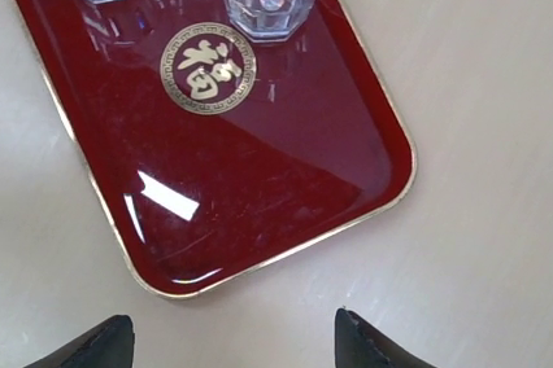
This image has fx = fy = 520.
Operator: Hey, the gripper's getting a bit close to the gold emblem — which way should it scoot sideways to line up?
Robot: Left
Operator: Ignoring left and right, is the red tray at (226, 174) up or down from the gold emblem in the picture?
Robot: Down
